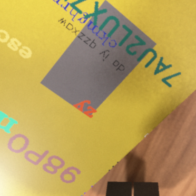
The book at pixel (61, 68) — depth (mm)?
Depth: 107 millimeters.
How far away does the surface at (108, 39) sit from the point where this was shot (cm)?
The camera is 9.9 centimeters from the surface at (108, 39).
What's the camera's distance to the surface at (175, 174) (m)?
About 0.143 meters from the camera.
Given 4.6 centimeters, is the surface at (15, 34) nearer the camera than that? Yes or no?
No
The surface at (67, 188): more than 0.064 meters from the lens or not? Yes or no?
Yes
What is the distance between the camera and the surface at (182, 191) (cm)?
Close to 14.8 centimeters.
